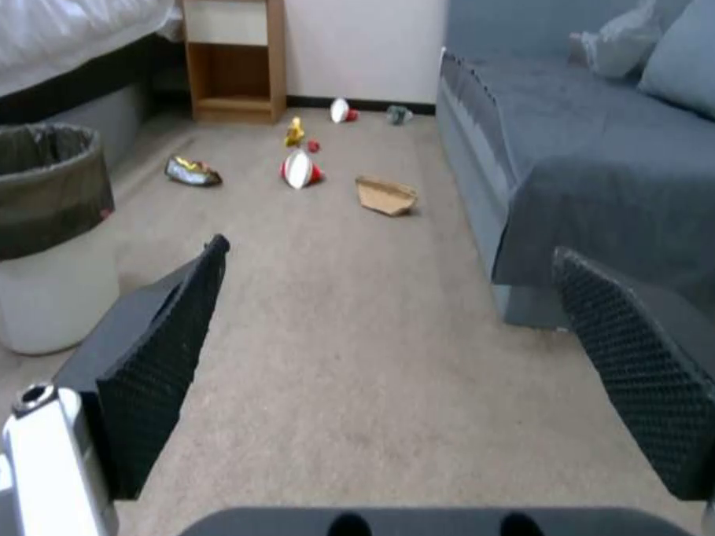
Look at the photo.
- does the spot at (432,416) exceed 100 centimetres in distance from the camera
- No.
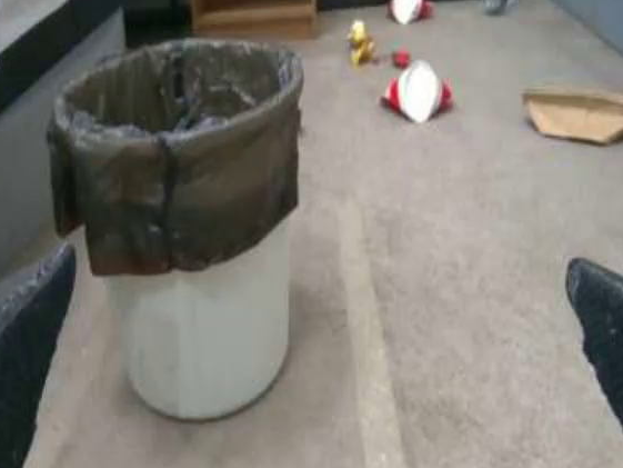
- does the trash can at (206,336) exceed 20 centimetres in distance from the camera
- Yes.
